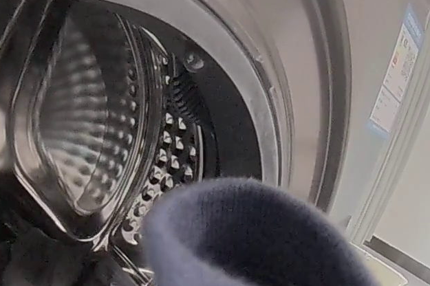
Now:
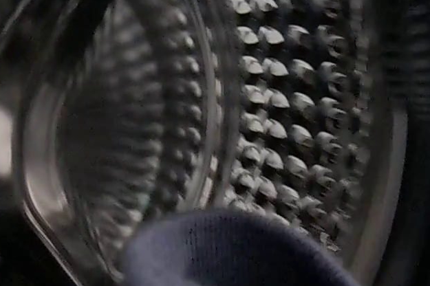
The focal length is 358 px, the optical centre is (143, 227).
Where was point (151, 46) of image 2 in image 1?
[95, 56]
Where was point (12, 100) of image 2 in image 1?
[5, 100]
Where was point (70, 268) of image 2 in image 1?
[47, 206]
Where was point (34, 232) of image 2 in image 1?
[22, 184]
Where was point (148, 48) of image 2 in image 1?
[91, 52]
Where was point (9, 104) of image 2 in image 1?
[3, 103]
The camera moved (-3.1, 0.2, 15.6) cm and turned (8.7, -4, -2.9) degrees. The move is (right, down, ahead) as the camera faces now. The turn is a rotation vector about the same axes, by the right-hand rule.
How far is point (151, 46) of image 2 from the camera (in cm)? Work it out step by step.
Same point in image 1: (95, 56)
Lens distortion: too large to triangulate
Depth by eye ≈ 30.0 cm
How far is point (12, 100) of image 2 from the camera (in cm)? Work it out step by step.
Same point in image 1: (5, 100)
Lens distortion: too large to triangulate
Depth by eye ≈ 23.3 cm
